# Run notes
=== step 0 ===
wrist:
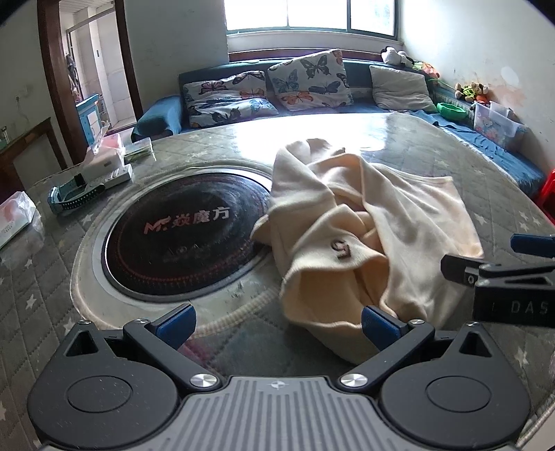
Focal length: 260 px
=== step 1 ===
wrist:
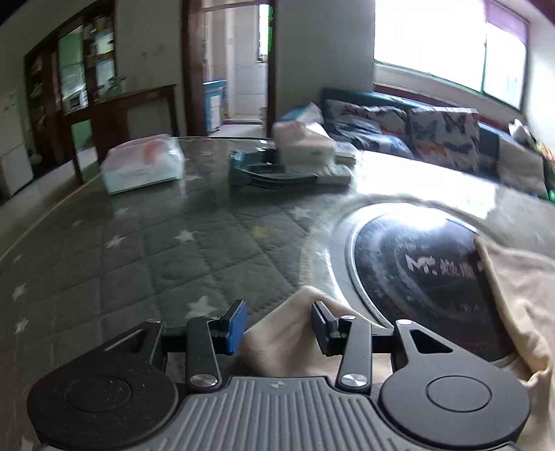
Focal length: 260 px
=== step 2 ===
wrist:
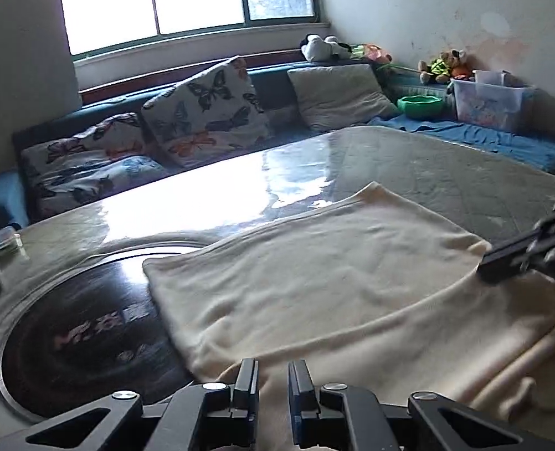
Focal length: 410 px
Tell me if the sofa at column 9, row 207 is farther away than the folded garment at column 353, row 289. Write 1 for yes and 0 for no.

1

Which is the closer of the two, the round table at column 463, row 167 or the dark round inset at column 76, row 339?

dark round inset

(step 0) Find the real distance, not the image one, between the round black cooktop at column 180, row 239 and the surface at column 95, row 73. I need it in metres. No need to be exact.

4.42

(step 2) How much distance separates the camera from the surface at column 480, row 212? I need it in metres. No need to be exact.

0.42

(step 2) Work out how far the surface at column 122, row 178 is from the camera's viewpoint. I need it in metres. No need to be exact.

1.65

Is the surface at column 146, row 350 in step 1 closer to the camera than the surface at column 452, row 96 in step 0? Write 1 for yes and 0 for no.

1

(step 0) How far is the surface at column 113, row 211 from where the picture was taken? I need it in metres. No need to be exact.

0.33

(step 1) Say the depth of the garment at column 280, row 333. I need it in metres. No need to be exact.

0.16

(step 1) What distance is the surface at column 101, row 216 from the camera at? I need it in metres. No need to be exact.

0.29

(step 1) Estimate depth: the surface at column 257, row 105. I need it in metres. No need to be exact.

3.70

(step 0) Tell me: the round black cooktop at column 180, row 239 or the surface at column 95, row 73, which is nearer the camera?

round black cooktop at column 180, row 239

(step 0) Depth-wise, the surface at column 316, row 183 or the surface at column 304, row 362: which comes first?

surface at column 304, row 362

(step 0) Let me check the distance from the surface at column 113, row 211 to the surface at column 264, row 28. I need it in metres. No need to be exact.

2.70

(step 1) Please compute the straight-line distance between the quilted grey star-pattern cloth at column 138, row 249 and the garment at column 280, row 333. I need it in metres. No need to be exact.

0.17

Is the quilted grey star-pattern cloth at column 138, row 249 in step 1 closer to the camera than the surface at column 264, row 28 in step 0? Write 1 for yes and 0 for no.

1

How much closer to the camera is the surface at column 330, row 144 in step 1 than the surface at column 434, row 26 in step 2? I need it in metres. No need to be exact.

1.91

